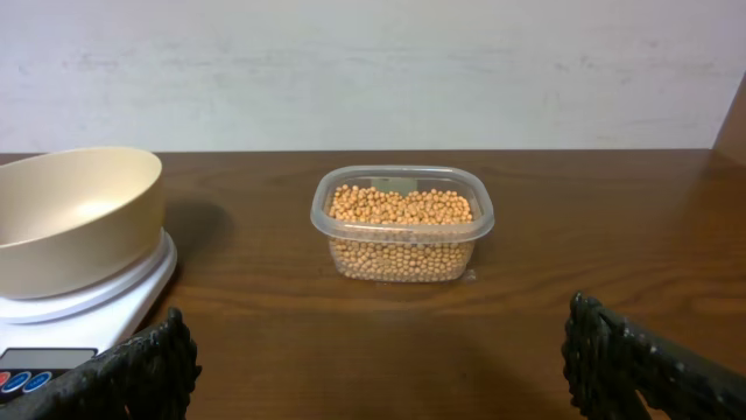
the bowl at (x=82, y=196) from gripper fingertips (cm) ... 40.2
the scale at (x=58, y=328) offset from fingertips along pointing direction (cm) ... 14.6
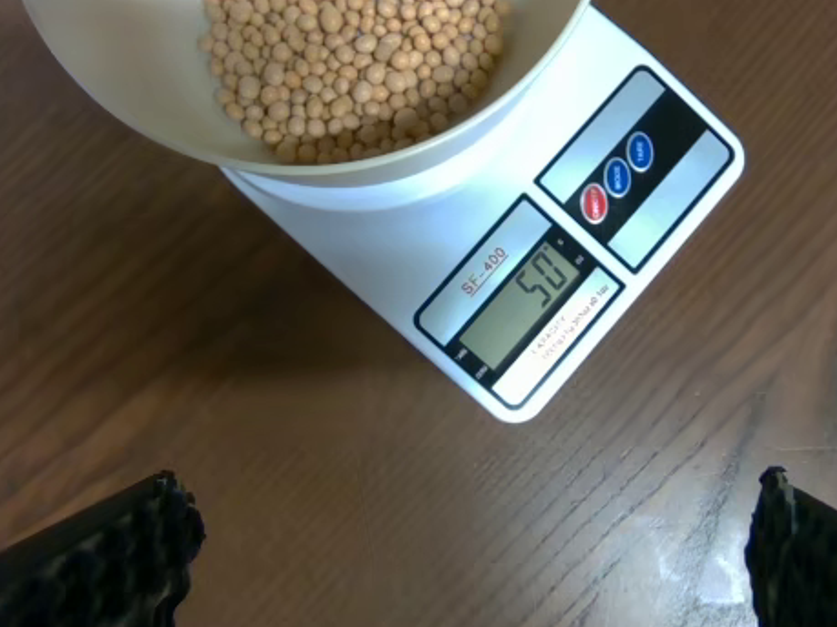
the display from gripper fingertips (cm) ... 15.2
the white scale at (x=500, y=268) offset from fingertips along pointing direction (cm) ... 14.9
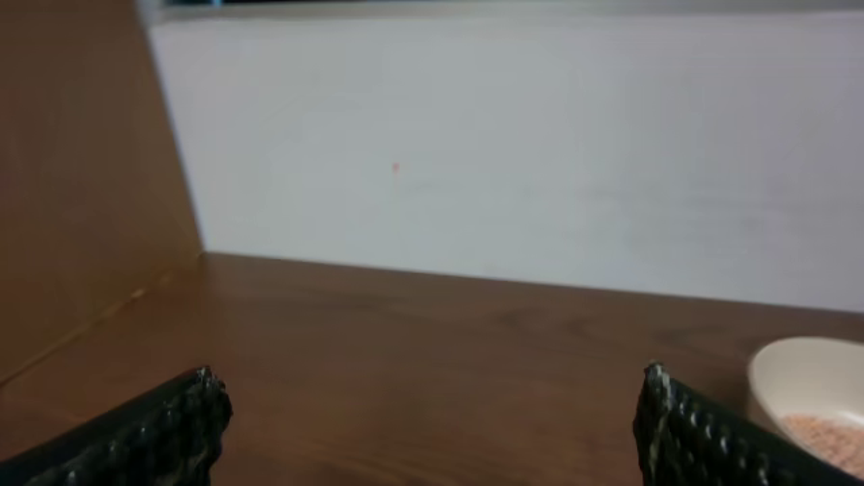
the white bowl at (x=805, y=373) from gripper fingertips (cm) ... 43.0
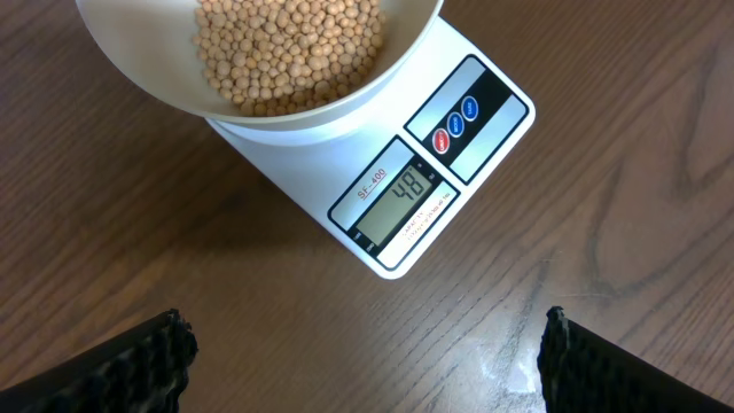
the display at (x=408, y=189) from gripper fingertips (cm) ... 15.2
